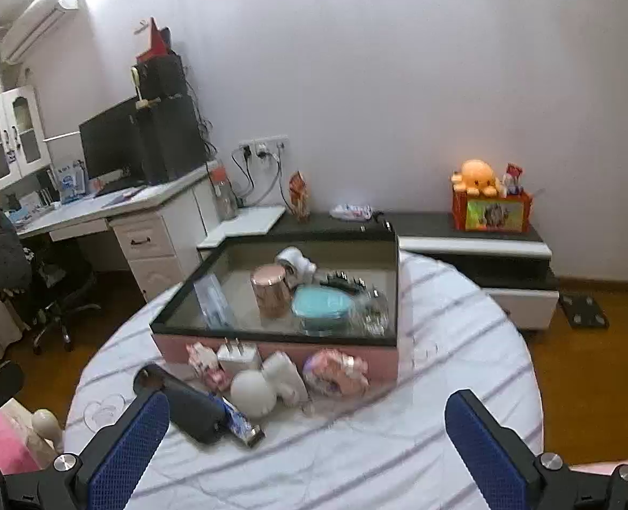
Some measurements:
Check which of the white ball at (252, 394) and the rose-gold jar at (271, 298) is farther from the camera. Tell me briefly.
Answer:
The rose-gold jar.
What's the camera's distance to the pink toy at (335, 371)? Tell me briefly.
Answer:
Somewhere near 27.5cm.
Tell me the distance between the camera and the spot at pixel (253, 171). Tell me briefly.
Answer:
About 157.1cm from the camera.
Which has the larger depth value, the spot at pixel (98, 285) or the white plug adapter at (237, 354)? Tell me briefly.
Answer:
Probably the spot at pixel (98, 285).
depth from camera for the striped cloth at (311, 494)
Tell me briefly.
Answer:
20.7cm or so.
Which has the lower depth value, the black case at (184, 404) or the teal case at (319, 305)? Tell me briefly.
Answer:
The closer one is the black case.
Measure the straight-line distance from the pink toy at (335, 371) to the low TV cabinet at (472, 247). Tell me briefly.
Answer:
It comes to 103.7cm.
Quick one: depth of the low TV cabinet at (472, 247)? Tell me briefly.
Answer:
Roughly 113.1cm from the viewpoint.
